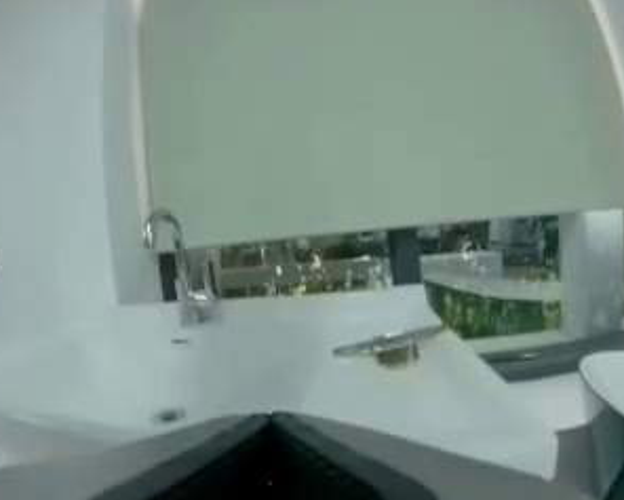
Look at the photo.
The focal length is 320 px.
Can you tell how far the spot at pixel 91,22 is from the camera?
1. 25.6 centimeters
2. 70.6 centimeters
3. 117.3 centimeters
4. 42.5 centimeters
2
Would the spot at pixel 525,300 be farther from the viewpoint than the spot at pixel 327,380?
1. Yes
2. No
1
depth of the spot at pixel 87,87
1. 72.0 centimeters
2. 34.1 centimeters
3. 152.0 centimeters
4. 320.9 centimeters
1
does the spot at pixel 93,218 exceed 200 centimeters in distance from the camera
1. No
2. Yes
1
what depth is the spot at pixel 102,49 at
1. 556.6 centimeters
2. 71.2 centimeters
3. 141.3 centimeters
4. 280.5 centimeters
2
